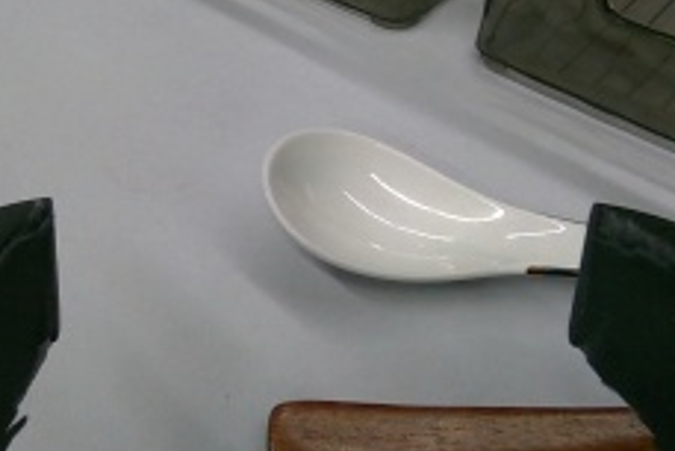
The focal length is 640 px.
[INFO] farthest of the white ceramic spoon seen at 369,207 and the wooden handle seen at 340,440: the white ceramic spoon
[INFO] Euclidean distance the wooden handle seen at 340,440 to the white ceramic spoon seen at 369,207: 6.0 cm
